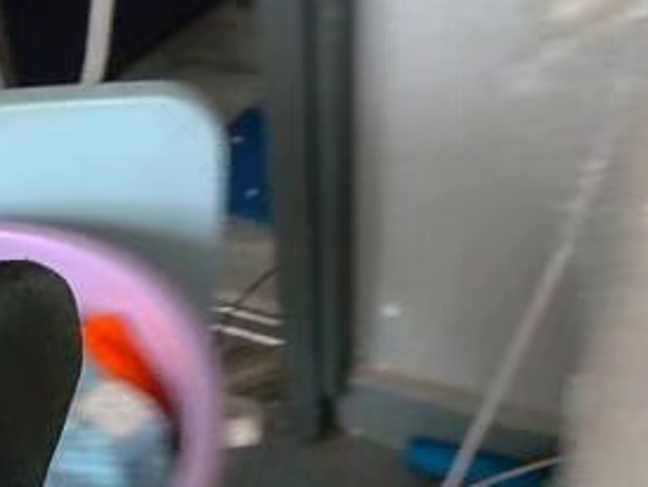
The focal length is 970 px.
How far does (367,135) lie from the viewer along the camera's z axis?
3.095 ft

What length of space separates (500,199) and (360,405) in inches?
12.56

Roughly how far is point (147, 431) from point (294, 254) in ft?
1.802

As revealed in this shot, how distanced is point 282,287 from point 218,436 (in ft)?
1.961

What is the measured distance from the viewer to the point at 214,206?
0.593 m

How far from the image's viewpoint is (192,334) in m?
0.476

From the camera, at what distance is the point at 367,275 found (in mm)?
1026

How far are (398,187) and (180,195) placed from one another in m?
0.407

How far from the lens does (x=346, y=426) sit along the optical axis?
3.704ft

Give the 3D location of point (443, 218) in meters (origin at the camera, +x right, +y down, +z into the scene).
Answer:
(0.118, -0.024, 0.956)

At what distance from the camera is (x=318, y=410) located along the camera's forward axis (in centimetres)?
111.7

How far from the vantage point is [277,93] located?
2.995ft

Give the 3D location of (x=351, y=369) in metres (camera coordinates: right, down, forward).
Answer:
(0.031, 0.147, 1.108)

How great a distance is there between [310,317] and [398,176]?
0.645 feet

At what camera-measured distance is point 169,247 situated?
23.66 inches

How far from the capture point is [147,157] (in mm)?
572

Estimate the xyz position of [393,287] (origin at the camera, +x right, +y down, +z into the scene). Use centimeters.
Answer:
(7.4, 4.7, 102.2)
